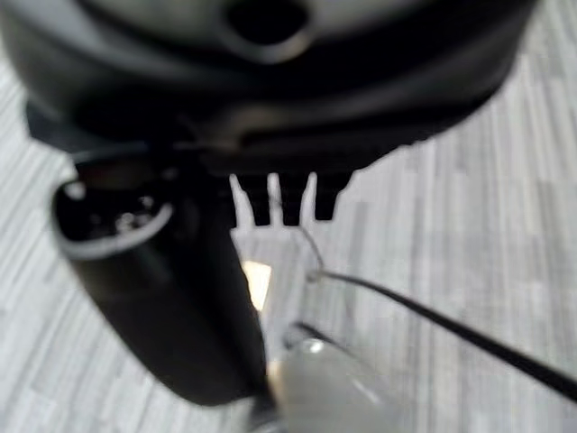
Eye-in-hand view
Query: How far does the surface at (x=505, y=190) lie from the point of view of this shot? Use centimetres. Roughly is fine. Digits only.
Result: 68
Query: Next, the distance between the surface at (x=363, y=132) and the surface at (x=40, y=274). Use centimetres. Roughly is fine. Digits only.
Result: 109
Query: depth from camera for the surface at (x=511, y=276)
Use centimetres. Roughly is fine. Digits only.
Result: 61
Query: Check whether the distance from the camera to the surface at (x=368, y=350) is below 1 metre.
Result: Yes
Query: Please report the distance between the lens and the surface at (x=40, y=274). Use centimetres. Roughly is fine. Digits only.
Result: 83
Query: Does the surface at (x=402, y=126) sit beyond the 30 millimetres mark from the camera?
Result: Yes
